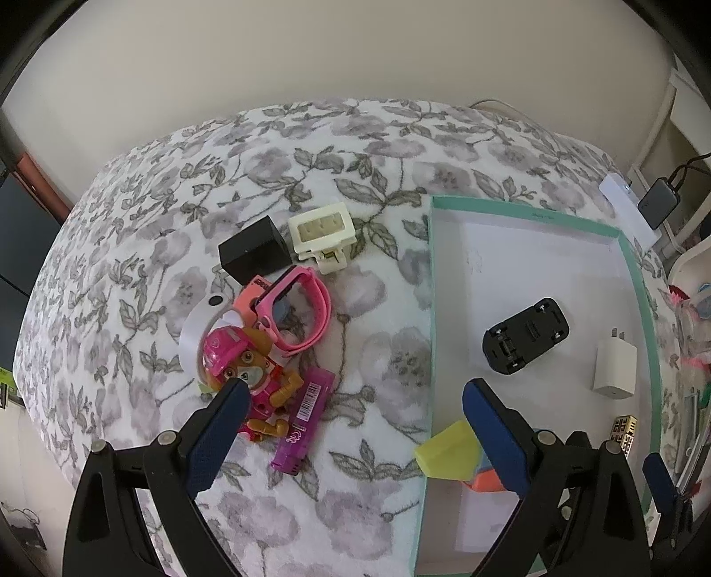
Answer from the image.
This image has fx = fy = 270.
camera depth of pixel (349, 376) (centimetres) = 19
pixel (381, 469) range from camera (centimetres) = 16
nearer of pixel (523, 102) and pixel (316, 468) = pixel (316, 468)
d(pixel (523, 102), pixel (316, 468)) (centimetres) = 57
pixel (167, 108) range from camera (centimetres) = 39
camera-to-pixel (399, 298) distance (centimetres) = 21
